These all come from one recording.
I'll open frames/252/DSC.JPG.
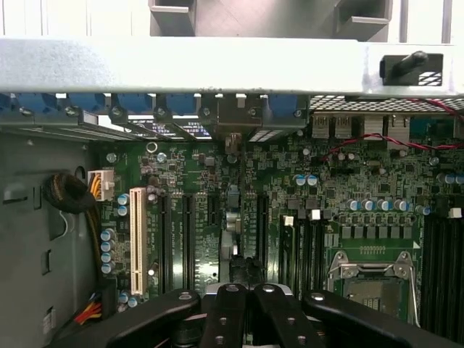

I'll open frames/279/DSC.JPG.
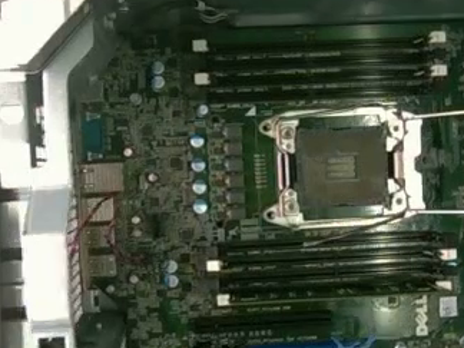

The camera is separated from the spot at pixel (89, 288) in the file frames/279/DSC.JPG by thirteen inches.
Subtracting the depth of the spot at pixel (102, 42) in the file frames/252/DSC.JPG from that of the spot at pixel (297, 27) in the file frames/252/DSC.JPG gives seven inches.
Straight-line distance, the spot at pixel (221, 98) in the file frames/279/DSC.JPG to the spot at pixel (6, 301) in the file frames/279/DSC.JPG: eight inches.
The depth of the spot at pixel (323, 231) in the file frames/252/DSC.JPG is nine inches.
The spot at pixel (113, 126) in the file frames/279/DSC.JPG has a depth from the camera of fourteen inches.
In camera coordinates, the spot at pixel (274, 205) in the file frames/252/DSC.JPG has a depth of nine inches.
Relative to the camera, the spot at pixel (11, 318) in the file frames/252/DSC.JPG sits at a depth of six inches.
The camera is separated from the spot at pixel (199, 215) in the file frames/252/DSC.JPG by nine inches.
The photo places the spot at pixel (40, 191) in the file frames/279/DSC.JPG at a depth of nine inches.
